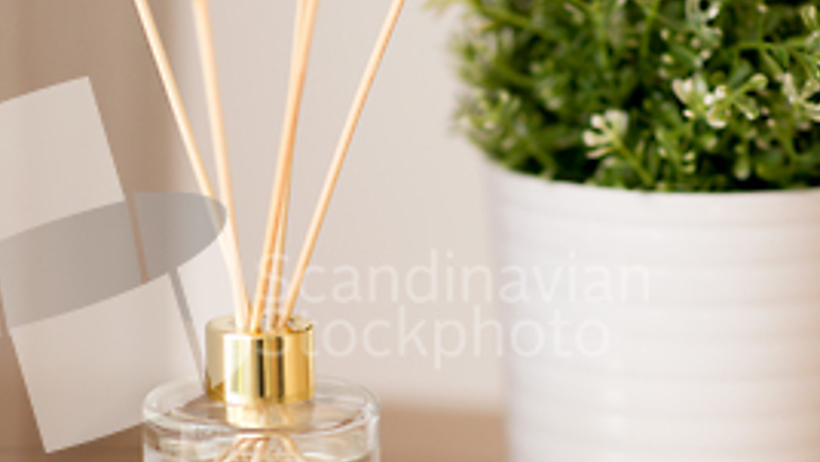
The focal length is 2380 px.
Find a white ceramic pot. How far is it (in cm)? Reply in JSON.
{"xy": [689, 368], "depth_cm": 75.4}
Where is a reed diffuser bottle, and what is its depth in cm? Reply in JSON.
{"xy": [261, 429], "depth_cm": 68.1}
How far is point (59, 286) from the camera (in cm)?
85.2
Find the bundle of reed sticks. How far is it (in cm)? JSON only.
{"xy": [261, 295], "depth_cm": 69.0}
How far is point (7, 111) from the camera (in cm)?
81.5
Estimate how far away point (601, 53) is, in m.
0.748
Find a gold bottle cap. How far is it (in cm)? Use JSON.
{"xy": [261, 371], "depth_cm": 67.8}
